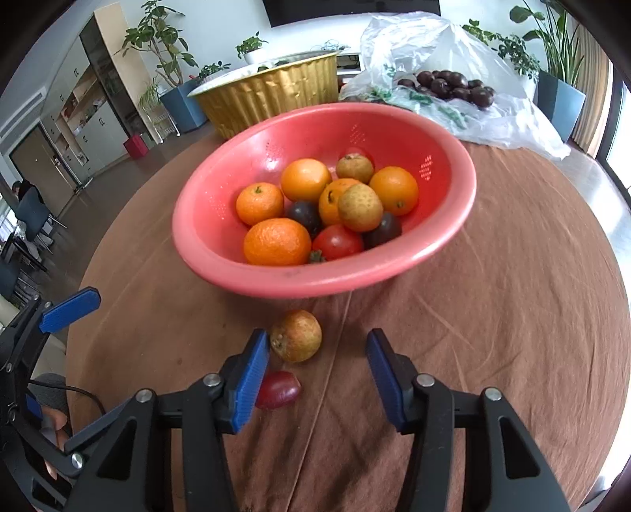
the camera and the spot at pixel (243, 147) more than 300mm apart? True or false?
false

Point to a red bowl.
(420, 238)

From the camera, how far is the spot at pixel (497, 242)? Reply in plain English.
It's about 143mm away.

